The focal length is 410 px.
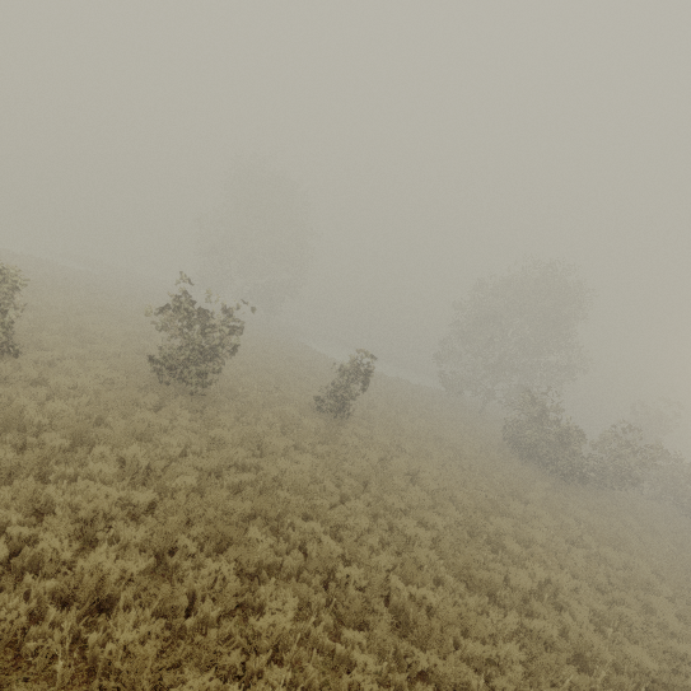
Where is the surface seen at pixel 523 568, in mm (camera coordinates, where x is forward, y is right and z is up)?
(10252, 4433, -5606)

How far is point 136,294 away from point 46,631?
113ft

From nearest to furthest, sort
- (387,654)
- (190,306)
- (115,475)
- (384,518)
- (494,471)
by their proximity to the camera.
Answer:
(387,654)
(115,475)
(384,518)
(190,306)
(494,471)

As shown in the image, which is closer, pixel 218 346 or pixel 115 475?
pixel 115 475

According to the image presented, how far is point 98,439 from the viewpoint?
9.15m

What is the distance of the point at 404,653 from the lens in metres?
6.17

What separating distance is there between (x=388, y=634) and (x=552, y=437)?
757 inches

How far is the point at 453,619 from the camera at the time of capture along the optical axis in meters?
7.00

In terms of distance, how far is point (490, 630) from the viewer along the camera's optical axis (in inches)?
290

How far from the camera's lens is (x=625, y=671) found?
25.3ft

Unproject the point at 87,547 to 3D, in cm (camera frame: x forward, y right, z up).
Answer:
(600, -403, -316)

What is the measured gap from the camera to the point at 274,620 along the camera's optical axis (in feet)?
18.4

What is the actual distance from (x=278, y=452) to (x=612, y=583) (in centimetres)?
1020

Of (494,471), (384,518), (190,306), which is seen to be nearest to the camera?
(384,518)

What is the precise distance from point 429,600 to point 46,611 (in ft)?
19.4

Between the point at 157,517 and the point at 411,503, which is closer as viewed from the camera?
the point at 157,517

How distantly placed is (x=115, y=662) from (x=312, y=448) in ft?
31.7

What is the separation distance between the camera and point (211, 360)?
14106mm

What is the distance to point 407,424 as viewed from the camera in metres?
21.5

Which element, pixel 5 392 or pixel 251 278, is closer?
pixel 5 392

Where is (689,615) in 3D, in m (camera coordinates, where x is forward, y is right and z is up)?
(10.61, 8.71, -6.90)

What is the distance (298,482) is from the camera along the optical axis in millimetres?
9877
